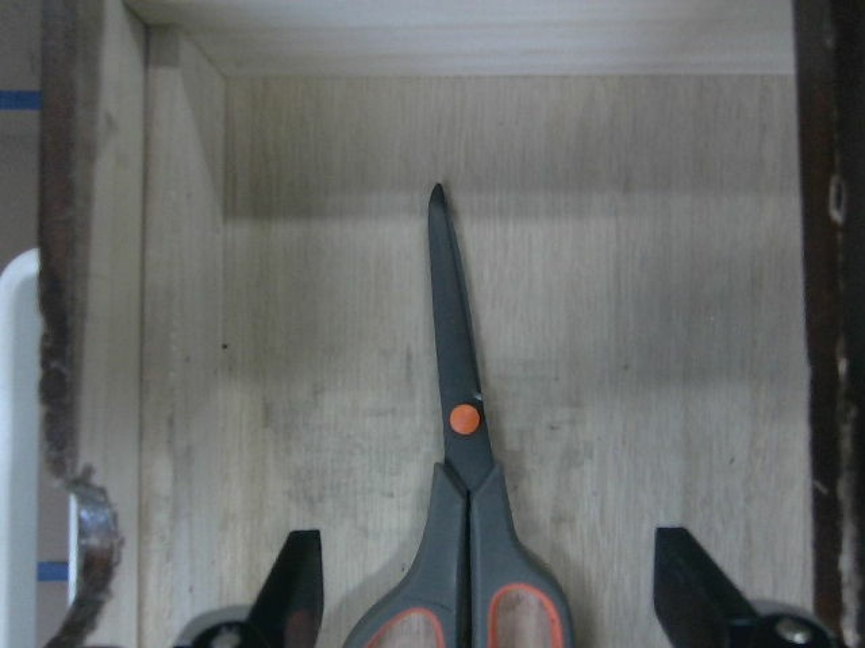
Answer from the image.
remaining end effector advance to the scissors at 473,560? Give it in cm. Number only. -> 4.4
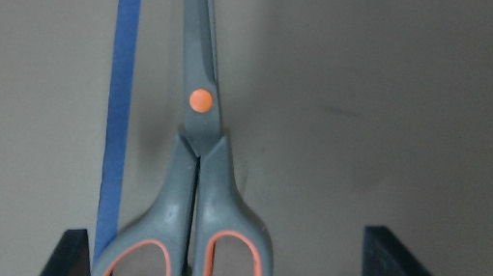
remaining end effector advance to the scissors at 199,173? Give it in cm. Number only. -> 3.7
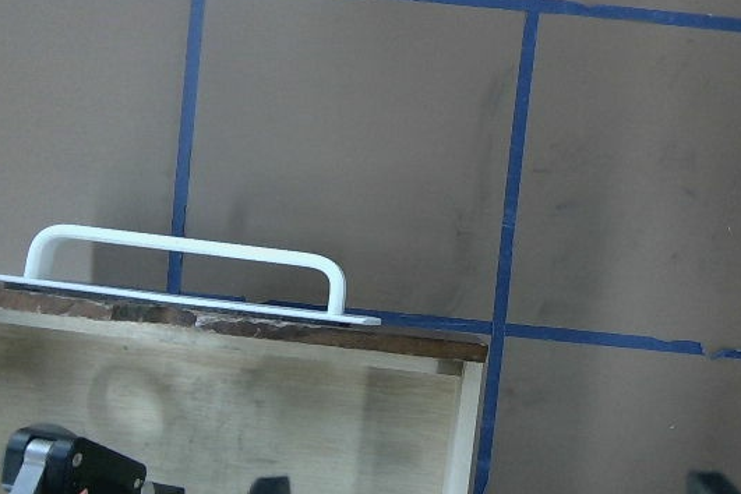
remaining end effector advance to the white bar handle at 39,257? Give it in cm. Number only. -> 18.4
